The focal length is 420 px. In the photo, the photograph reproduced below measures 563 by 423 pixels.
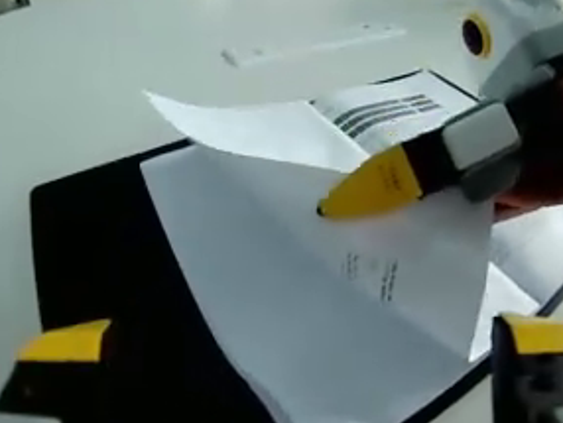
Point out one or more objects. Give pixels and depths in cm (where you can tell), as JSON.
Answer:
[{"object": "folder", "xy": [123, 274], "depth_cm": 28.2}, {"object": "page", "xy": [256, 136]}]

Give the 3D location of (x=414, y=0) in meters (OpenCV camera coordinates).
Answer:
(0.268, -0.417, 0.726)

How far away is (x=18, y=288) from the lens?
26.7cm

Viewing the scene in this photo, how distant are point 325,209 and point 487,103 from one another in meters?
0.09

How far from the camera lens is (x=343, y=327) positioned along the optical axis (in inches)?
9.85

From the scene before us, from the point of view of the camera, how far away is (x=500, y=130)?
0.16 metres

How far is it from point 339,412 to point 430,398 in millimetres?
52

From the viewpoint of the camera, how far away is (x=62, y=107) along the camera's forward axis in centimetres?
44.4

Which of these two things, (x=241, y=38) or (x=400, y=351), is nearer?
(x=400, y=351)

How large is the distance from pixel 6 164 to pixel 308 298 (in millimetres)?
337

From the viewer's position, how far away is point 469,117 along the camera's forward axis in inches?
6.45

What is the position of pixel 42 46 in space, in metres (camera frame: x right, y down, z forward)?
(-0.422, -0.265, 0.592)

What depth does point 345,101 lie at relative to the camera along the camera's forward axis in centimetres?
41.5

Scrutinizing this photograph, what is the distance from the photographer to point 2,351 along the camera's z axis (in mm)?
229

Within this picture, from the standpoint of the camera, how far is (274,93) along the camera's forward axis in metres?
0.46

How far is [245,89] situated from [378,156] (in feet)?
1.02

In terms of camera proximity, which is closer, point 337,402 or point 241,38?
point 337,402

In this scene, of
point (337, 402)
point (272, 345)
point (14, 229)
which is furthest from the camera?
point (14, 229)
